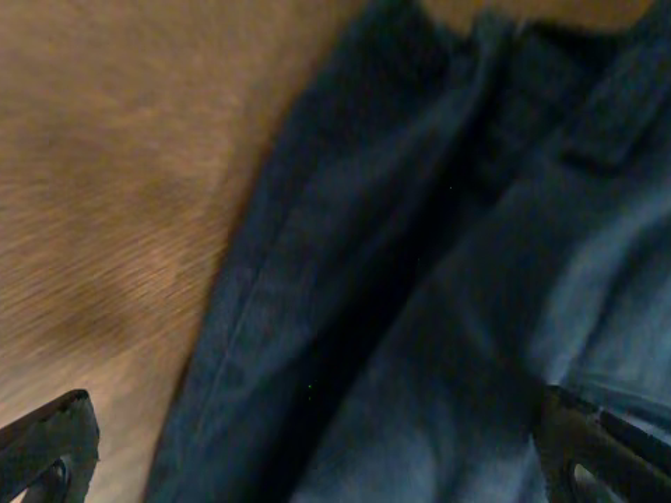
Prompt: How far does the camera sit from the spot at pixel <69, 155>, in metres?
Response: ~0.107 m.

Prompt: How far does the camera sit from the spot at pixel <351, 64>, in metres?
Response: ~0.135 m.

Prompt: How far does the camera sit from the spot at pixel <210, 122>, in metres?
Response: ~0.119 m.

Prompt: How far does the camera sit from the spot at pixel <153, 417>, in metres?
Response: ~0.119 m.

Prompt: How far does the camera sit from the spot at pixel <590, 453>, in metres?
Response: ~0.078 m.

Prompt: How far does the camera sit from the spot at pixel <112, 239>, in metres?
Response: ~0.112 m.

